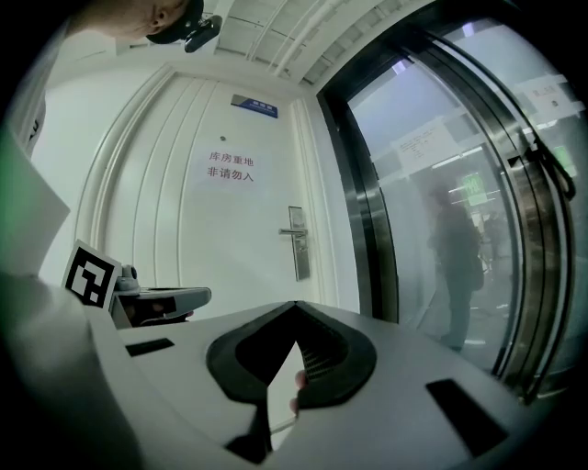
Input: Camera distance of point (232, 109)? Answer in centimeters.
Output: 54.7 centimeters
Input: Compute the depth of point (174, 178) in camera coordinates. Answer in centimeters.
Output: 38.2 centimeters
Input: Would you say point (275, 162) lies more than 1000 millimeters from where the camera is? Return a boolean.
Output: false
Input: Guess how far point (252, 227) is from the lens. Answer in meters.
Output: 0.513 meters
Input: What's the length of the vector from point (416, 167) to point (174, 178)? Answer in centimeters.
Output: 108.2 centimeters
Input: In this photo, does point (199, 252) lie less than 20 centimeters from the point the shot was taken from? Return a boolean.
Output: false
